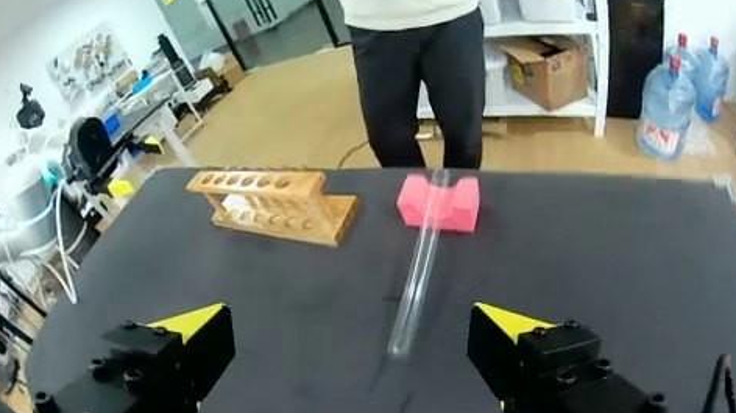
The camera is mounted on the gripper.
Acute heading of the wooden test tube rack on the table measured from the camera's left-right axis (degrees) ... 19
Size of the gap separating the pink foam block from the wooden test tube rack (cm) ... 6.7
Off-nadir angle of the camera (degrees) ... 47
